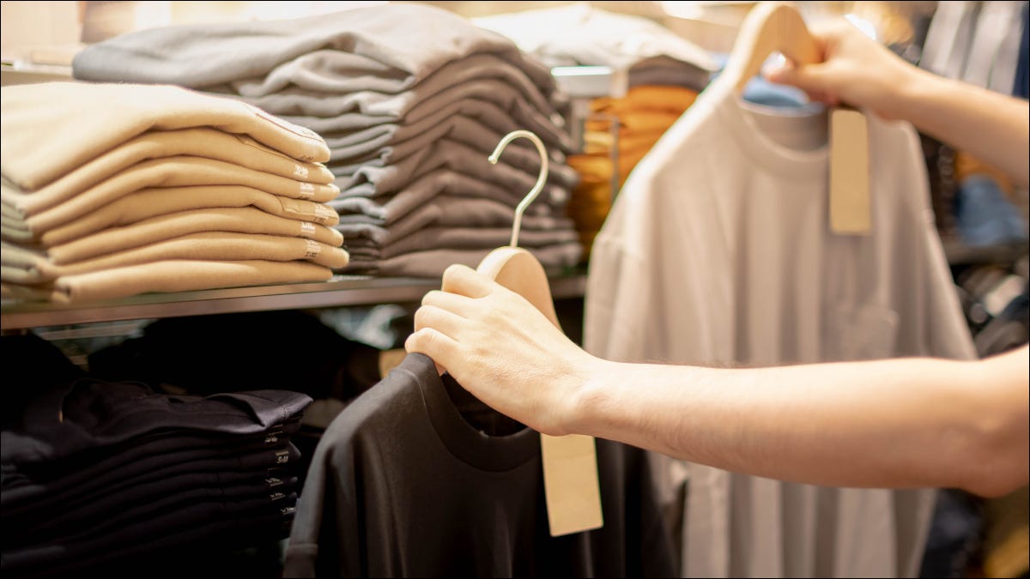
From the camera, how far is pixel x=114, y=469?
101.8cm
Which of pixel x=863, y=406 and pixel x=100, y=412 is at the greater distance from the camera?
pixel x=100, y=412
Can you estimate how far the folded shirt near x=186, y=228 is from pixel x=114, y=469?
21.7cm
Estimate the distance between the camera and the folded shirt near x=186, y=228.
102.1cm
